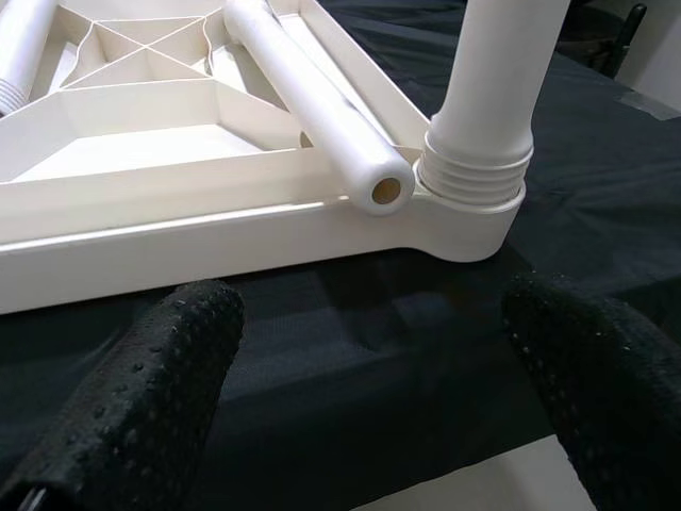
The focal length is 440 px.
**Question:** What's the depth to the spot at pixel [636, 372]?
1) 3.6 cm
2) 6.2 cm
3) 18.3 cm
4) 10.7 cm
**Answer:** 2)

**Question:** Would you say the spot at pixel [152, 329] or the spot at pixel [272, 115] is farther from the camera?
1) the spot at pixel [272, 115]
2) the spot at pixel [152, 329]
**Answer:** 1)

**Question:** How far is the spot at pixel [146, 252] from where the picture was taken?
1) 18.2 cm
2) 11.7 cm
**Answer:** 1)

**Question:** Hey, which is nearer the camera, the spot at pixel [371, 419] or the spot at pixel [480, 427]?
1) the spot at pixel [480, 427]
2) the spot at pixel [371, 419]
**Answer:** 2)

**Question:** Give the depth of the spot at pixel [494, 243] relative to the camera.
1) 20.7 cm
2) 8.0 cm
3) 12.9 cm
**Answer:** 1)

